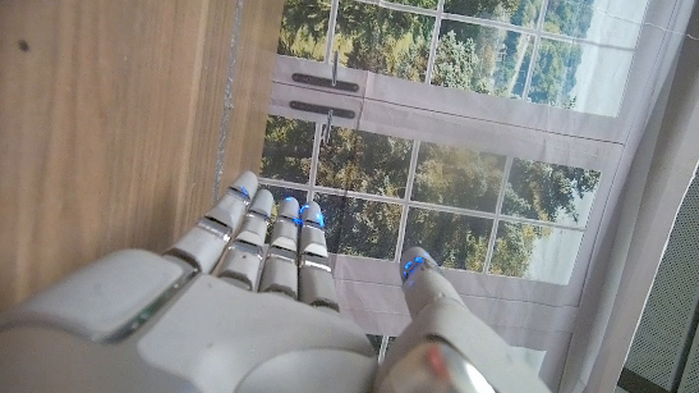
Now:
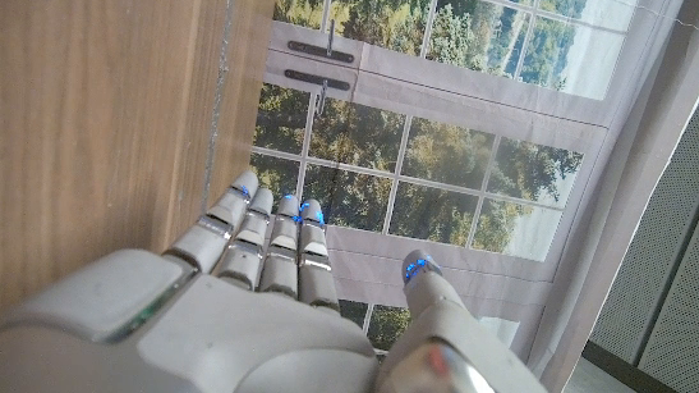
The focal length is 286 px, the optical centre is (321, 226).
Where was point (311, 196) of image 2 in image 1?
hidden
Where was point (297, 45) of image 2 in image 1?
[301, 77]
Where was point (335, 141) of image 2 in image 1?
[342, 169]
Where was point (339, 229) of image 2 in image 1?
[349, 258]
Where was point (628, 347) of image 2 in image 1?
[664, 373]
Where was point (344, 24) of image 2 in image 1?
[348, 55]
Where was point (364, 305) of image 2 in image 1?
[378, 337]
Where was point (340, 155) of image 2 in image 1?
[348, 183]
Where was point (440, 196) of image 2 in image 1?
[453, 220]
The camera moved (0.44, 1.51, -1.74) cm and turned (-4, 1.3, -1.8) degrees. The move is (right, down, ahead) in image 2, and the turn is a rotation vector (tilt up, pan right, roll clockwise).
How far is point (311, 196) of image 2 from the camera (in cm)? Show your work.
In image 1: hidden, so can't triangulate
Depth by eye ~ 58.6 cm
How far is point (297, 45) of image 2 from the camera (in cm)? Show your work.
In image 1: (301, 77)
Lens distortion: small, but non-square pixels can throw off triangulation
Depth by eye ~ 52.6 cm
